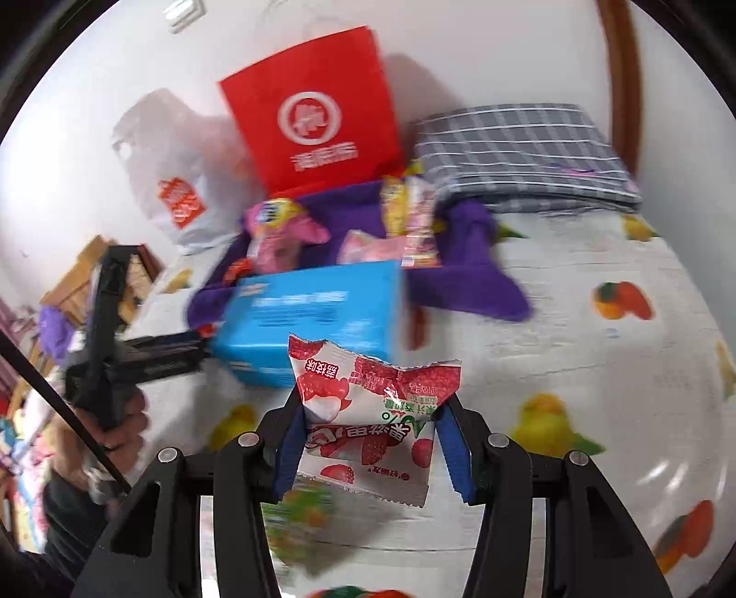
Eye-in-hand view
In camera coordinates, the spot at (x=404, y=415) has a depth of 9 cm.
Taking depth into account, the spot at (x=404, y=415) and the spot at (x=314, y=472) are 4 cm apart.
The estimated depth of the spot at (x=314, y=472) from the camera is 9 cm.
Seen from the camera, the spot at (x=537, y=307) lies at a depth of 23 cm.
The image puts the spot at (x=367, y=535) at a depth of 14 cm.
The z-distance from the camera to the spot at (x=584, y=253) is 25 cm.
